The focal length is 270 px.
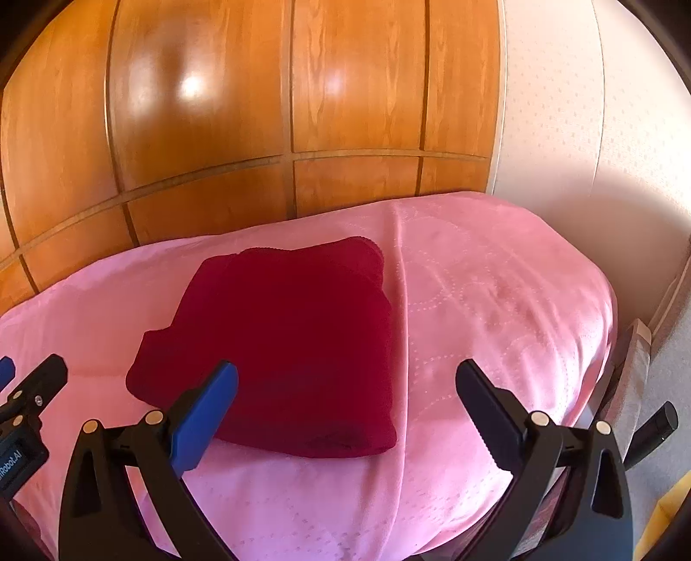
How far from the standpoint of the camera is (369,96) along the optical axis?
1.643ft

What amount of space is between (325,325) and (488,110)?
2.948 feet

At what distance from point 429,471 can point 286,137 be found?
1.977 ft

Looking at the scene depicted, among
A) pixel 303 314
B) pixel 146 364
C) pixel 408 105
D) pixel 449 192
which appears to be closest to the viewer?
pixel 146 364

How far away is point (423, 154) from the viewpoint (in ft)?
2.123

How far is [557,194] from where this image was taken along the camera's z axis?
59.9cm

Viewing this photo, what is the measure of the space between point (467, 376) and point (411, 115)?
69.0cm

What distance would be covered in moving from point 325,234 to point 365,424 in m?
0.376

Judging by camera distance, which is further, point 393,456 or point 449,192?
point 449,192

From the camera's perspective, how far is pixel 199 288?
0.787 ft

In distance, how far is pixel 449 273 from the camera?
372 mm

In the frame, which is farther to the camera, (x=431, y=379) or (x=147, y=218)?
(x=147, y=218)

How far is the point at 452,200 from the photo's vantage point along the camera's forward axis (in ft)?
2.040

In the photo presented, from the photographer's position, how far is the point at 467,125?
642 mm

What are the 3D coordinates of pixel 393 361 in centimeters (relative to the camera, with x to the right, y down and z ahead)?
(4.7, 6.8, 24.5)

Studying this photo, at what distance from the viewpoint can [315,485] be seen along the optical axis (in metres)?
0.152

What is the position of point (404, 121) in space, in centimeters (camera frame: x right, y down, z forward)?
(15.4, -43.1, 57.0)

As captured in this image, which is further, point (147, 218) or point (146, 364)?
point (147, 218)

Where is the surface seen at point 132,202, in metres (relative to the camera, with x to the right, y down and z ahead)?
(-0.452, -0.188, 0.413)

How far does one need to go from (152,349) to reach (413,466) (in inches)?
8.35

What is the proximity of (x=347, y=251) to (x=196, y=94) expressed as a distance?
0.459 m

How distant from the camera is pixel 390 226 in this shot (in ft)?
1.612

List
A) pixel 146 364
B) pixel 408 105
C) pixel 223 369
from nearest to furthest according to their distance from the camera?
pixel 223 369, pixel 146 364, pixel 408 105
